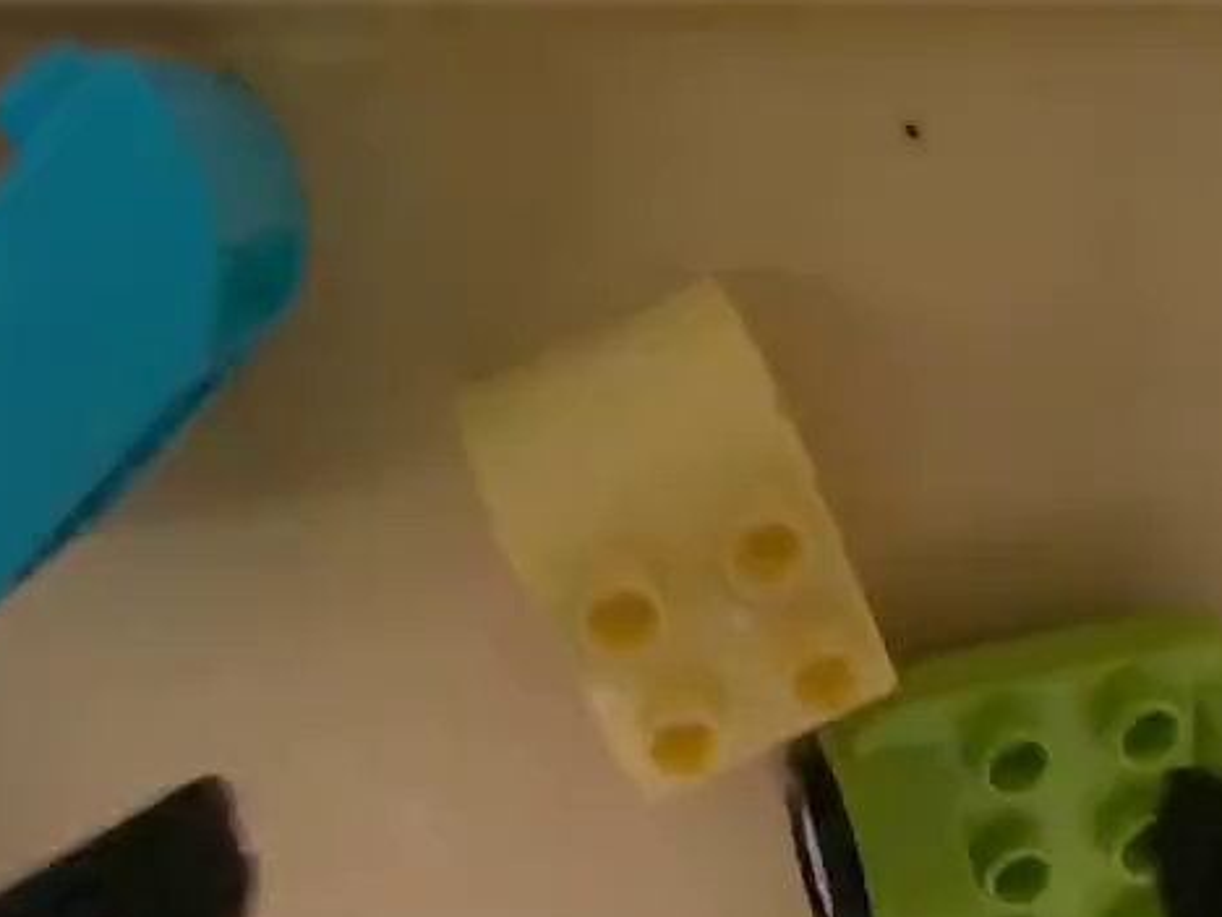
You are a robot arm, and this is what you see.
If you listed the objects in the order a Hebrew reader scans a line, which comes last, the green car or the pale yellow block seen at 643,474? the pale yellow block
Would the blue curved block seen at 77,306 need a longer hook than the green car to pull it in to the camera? no
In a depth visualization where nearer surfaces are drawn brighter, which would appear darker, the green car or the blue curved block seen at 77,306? the green car
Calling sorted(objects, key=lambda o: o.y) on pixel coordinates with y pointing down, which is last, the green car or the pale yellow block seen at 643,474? the green car
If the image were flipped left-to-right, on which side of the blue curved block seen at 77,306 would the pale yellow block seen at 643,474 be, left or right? left
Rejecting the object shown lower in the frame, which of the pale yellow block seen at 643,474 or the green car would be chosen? the pale yellow block
